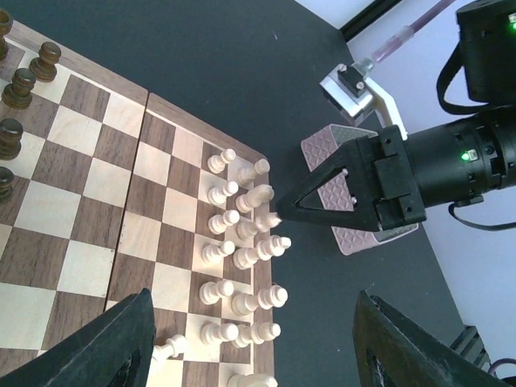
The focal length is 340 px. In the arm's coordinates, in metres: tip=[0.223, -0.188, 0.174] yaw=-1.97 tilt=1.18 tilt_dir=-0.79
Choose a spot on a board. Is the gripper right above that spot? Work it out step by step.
Board: pixel (105, 216)
Where the gripper would land: (79, 359)
Offset right in the image ≈ -0.007 m, after correcting for the viewing angle (in raw pixels, the point is right of the landing spot)
Offset up in the image ≈ 0.086 m
Image right, in the arm's axes = (cos(yaw), sin(yaw)) = (cos(-1.97), sin(-1.97)) = (-0.389, -0.921)
Image up, in the arm's axes = (-sin(yaw), cos(yaw)) = (0.921, -0.389)
Move = offset right × image right + offset up × image up = -0.007 × (-0.389, -0.921) + 0.086 × (0.921, -0.389) = (0.082, -0.027) m
Goal = tip + move = (0.223, -0.188) + (0.082, -0.027) = (0.305, -0.215) m
Distance to move = √(0.082² + (-0.027)²) = 0.086 m
Lined up (within 0.02 m)? 0.086 ≥ 0.02, so no
